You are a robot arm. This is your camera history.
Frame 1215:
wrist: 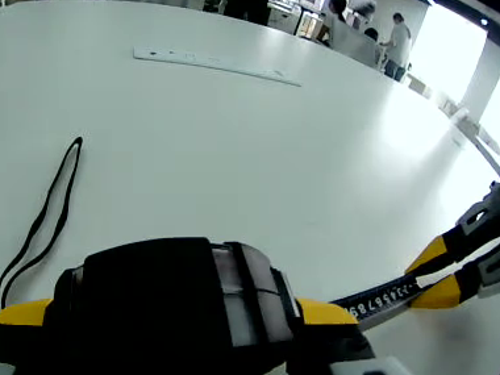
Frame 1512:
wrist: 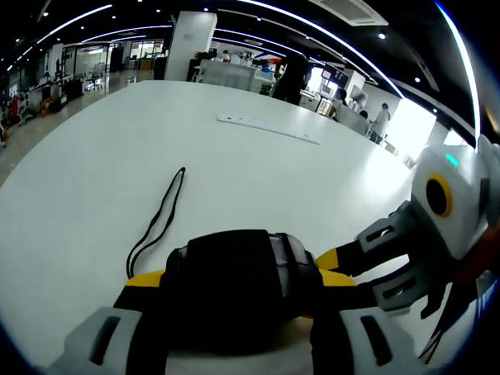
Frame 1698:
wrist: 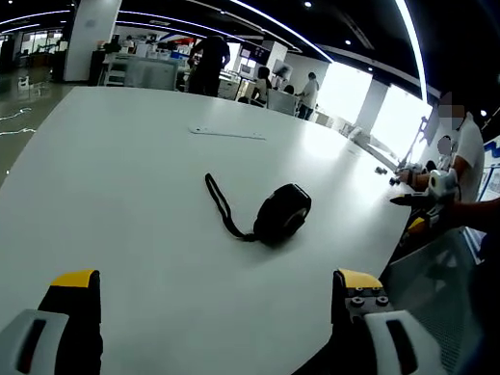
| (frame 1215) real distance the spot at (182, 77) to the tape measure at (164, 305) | 0.342 metres. |
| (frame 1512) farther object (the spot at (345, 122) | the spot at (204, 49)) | The spot at (204, 49). |
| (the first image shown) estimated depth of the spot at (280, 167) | 0.263 metres. |
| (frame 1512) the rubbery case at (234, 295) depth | 0.053 metres. |
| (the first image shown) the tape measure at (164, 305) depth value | 0.056 metres. |
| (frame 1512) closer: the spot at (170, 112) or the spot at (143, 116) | The spot at (143, 116). |
